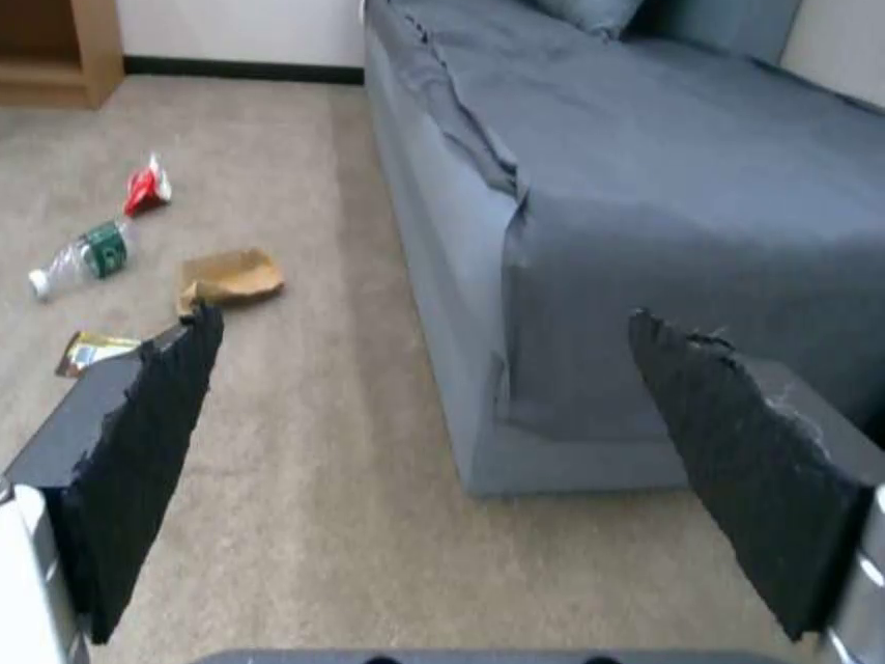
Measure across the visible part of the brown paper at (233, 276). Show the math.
Actual size ≈ 16.9 cm
Endpoints: (178, 289), (276, 267)
Size in pixels = √((276 - 178)² + (289 - 267)²) = 100 px
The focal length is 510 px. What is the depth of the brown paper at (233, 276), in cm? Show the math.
Depth = focal length × actual size / size in pixels = 510 × 16.9 / 100 = 86.2 cm
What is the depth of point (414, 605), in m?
0.542
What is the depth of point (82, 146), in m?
1.272
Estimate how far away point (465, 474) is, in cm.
64.1
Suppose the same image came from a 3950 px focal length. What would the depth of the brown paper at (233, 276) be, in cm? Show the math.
Depth = focal length × actual size / size in pixels = 3950 × 16.9 / 100 = 667.5 cm
